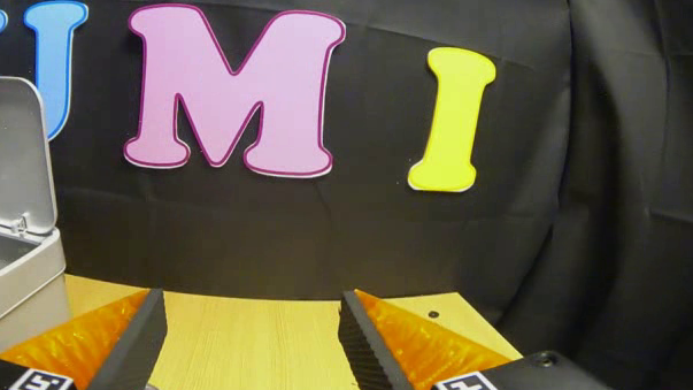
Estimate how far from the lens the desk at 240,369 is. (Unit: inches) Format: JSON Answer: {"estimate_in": 22.0}
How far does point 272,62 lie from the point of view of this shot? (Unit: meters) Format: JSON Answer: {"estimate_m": 0.586}
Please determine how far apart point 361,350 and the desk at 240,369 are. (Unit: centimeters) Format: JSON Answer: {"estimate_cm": 55.1}
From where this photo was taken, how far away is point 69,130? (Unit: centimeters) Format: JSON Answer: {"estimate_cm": 51.4}
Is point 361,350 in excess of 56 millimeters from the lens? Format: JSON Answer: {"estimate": true}
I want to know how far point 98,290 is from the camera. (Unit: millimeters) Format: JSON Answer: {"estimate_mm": 645}
